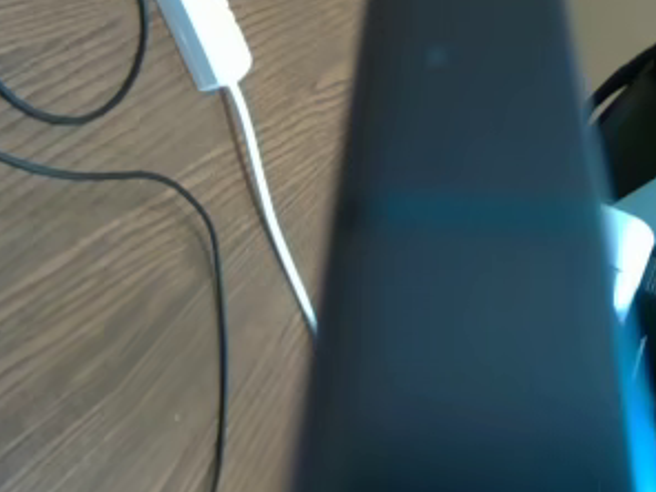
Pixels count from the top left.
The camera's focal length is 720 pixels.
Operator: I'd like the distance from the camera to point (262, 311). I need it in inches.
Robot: roughly 24.4 inches
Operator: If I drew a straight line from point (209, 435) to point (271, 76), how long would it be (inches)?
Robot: roughly 13.2 inches
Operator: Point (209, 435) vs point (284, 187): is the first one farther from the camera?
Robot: no
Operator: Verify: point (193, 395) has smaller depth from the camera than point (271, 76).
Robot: yes
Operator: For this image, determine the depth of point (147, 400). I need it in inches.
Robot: roughly 19.5 inches
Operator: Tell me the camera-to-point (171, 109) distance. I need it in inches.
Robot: roughly 22.2 inches
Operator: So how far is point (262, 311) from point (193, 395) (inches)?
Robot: roughly 4.3 inches
